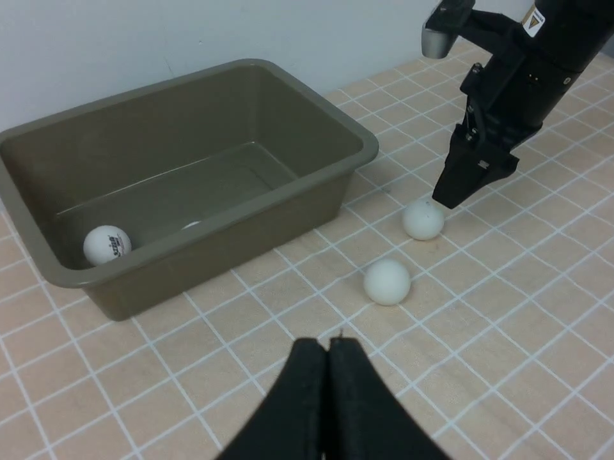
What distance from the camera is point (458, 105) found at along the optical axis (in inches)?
31.15

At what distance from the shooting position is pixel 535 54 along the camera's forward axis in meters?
0.396

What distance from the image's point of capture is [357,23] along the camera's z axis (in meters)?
0.736

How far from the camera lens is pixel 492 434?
0.421 meters

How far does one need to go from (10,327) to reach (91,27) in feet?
0.925

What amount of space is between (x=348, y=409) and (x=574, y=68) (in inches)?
15.18

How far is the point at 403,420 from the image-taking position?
0.083m

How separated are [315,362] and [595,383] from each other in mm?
432

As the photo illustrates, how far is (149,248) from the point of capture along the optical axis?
43.2 centimetres

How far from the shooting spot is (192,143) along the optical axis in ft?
2.117

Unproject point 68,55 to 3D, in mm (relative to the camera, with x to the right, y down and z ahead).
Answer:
(-225, -164, 552)

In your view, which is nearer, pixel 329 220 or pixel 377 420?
pixel 377 420

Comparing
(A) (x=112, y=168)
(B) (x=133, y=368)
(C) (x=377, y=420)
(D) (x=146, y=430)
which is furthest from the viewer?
(A) (x=112, y=168)

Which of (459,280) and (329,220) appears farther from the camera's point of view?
(329,220)

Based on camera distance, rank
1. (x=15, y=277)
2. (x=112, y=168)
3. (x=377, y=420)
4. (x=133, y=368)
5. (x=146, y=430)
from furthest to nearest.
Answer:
(x=112, y=168) → (x=15, y=277) → (x=133, y=368) → (x=146, y=430) → (x=377, y=420)

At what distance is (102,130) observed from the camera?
57.7cm

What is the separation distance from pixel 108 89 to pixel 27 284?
0.210m

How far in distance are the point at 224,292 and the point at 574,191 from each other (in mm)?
407

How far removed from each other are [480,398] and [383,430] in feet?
1.304

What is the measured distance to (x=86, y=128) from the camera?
567 mm

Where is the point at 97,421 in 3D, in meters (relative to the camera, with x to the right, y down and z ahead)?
(-0.154, 0.141, 0.427)

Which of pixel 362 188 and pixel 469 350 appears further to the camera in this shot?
pixel 362 188

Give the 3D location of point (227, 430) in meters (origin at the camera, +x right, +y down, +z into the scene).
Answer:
(-0.058, 0.147, 0.423)
